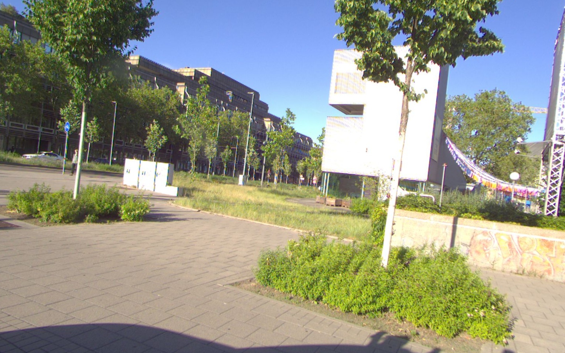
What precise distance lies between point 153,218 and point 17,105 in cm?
5166

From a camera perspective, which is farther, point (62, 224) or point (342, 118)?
point (342, 118)

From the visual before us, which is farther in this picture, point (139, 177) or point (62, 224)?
point (139, 177)

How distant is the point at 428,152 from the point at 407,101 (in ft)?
91.6

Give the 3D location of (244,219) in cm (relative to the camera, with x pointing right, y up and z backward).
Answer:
(-110, -120, -1114)

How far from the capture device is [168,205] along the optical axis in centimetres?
1285

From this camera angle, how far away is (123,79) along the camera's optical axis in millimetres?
9134

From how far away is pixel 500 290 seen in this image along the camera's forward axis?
234 inches

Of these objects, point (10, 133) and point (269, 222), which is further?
point (10, 133)

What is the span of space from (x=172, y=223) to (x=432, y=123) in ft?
89.7

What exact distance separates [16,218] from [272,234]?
5.28m

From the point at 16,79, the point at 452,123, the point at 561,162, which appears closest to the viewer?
the point at 561,162

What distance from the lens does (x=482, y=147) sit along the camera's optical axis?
211ft

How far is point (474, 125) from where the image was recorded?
65550 millimetres

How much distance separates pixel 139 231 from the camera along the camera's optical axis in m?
7.61

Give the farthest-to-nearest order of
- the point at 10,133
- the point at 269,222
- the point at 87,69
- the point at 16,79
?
1. the point at 10,133
2. the point at 16,79
3. the point at 269,222
4. the point at 87,69

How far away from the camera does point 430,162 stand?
104 feet

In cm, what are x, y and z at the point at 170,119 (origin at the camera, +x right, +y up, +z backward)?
(-2291, 1113, -7927)

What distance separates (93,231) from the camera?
7.16 metres

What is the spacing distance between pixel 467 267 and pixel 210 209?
8.43 metres

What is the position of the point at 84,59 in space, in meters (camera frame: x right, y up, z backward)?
(-4.36, 2.47, -8.62)

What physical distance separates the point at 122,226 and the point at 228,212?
409cm

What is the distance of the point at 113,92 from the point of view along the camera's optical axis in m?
9.05
